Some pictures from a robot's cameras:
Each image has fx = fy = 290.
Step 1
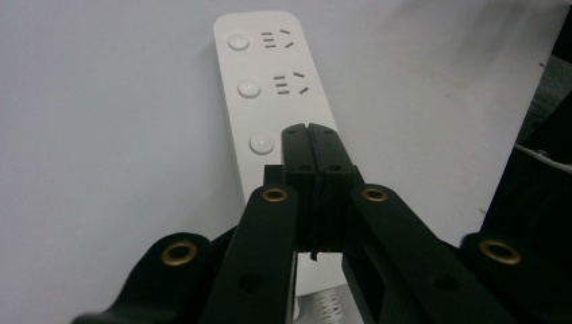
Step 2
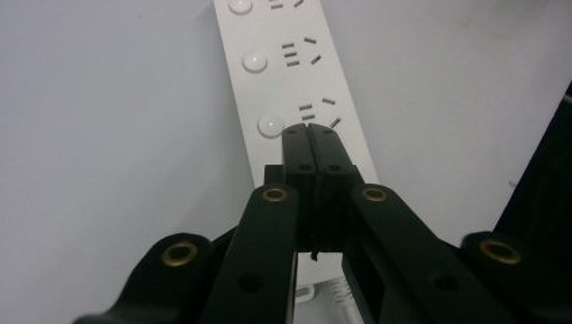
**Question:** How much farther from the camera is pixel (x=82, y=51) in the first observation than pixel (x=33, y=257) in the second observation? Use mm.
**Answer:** 58

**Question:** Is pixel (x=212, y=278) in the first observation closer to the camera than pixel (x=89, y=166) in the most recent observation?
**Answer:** Yes

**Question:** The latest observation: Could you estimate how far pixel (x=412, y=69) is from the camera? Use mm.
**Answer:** 215

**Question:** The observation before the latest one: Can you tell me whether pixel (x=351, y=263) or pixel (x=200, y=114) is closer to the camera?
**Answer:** pixel (x=351, y=263)

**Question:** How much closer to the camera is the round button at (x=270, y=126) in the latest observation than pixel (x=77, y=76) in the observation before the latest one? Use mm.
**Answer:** 56

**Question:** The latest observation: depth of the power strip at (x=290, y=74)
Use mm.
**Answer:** 177

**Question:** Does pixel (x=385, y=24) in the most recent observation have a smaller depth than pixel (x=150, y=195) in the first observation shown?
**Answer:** No

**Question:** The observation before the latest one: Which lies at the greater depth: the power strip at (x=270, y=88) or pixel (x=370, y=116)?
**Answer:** pixel (x=370, y=116)

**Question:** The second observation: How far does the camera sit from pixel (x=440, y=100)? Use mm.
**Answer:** 210

